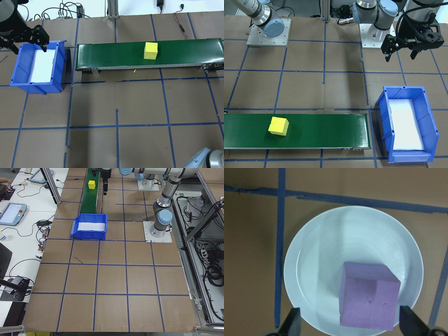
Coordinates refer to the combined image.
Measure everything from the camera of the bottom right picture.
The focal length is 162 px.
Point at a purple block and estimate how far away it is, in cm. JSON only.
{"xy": [369, 299], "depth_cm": 17.3}
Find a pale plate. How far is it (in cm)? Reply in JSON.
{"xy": [315, 273], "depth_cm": 23.4}
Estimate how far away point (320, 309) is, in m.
0.243
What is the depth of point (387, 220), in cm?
21.2
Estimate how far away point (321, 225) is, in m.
0.217
